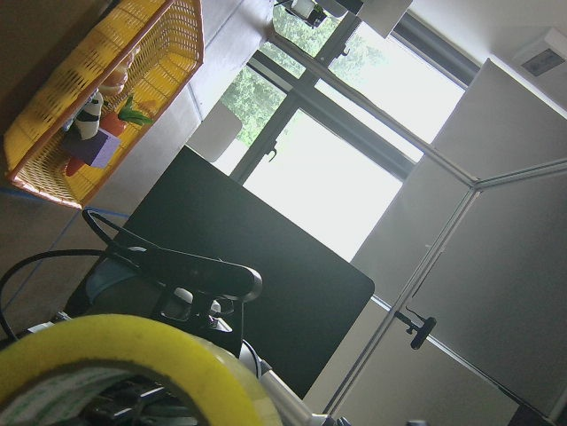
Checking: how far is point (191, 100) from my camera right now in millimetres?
1175mm
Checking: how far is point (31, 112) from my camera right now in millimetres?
550mm
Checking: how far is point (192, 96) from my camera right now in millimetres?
1154mm
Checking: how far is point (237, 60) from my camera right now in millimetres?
1331mm
